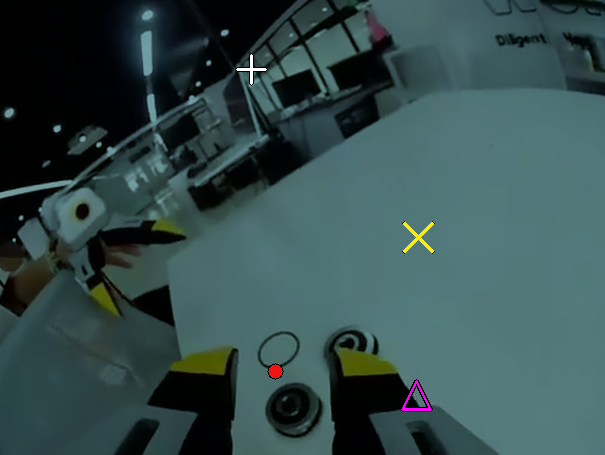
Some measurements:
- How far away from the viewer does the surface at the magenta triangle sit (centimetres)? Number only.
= 14.3
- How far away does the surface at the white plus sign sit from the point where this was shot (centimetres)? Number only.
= 458.8
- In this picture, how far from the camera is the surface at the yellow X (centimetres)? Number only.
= 28.1
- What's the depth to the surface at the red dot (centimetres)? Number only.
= 21.1
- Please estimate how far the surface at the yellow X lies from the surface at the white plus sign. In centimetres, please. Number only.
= 555.6
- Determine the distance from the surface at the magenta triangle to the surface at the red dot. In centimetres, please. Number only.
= 12.6
